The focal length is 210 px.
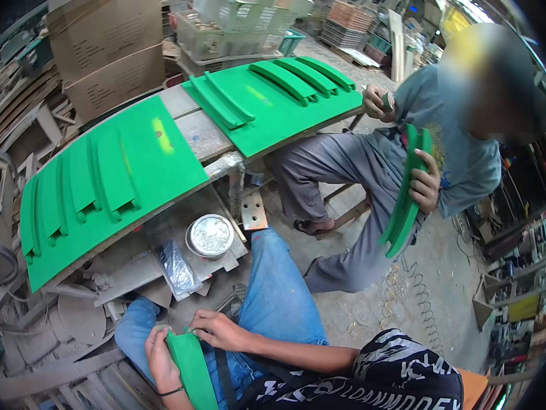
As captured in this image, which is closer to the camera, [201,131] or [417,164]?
[417,164]

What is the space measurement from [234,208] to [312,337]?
483 mm

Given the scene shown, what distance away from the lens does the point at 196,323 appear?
0.332m

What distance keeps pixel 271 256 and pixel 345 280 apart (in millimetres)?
241

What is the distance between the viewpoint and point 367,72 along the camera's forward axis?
231.1 cm

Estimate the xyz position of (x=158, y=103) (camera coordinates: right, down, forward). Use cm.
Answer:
(-34.8, -31.9, 52.2)

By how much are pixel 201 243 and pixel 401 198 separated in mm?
548

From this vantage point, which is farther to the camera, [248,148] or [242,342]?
[248,148]

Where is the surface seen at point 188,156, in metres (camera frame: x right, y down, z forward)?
(-0.197, -0.114, 0.459)

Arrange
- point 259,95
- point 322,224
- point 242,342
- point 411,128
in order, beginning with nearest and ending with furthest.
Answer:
point 242,342 → point 411,128 → point 259,95 → point 322,224

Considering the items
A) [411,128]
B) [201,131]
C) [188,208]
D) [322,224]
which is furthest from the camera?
[322,224]

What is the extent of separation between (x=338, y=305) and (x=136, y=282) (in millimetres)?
967

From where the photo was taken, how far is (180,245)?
670 mm

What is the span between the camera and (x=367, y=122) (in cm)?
164.3

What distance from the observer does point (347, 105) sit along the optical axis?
26.19 inches

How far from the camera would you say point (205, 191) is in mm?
772

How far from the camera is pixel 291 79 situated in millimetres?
626

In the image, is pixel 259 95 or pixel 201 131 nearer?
pixel 201 131

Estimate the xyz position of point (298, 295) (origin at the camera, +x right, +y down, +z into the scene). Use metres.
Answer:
(0.063, 0.213, 0.464)

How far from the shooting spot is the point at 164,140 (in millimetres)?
468

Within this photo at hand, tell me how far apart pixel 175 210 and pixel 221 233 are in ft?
0.869

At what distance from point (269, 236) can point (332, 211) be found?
709 mm

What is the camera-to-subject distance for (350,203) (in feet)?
4.161
